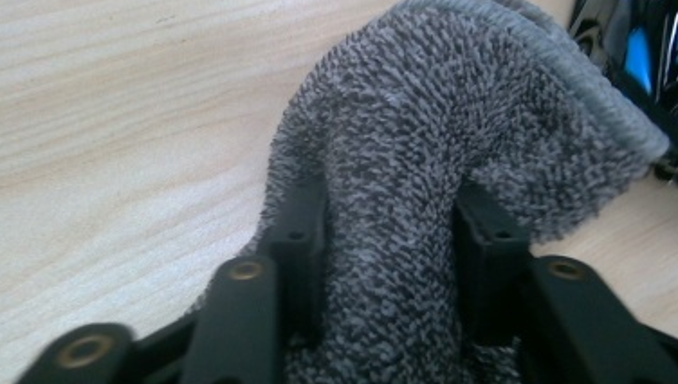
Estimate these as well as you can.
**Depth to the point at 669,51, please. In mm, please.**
The point at 669,51 sits about 117 mm away.

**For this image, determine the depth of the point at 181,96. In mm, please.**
Approximately 127 mm.

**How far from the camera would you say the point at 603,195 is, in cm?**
Roughly 8.0 cm from the viewpoint.

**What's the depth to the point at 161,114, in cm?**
12.5 cm, roughly.

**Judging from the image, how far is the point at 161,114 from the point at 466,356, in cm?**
11.0 cm

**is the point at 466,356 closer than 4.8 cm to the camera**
No

